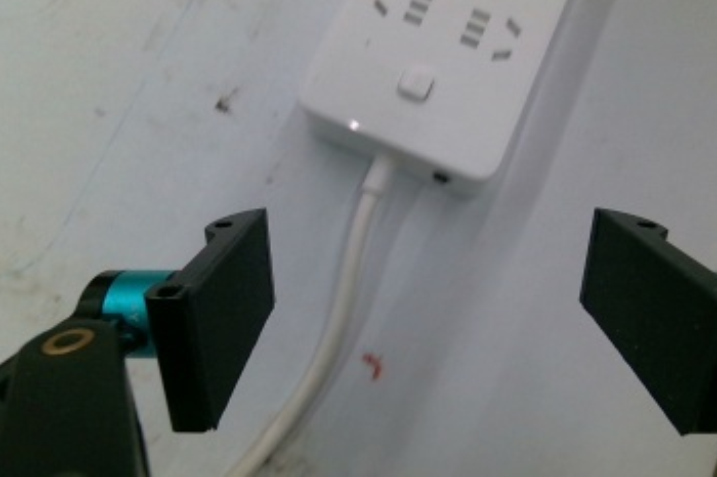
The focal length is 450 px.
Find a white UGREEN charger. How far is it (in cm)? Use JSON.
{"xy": [433, 52], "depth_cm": 18.0}
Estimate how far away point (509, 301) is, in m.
0.193
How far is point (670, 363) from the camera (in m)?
0.078
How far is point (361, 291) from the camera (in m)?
0.193
